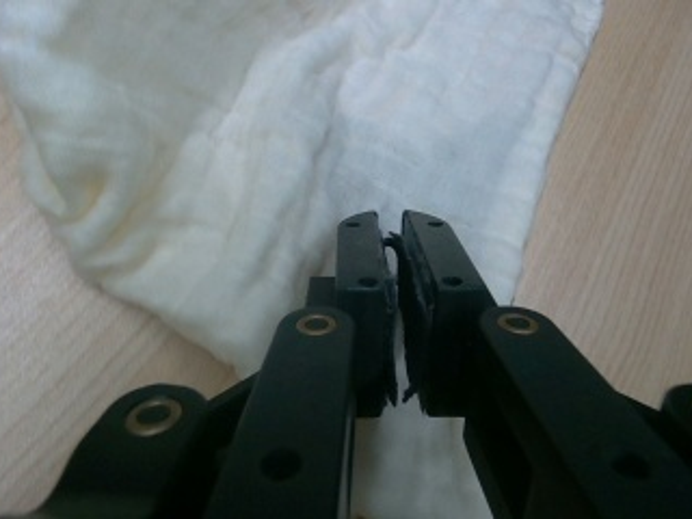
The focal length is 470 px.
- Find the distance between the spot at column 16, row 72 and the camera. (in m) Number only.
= 0.103
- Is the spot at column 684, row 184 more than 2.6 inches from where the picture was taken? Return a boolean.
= True
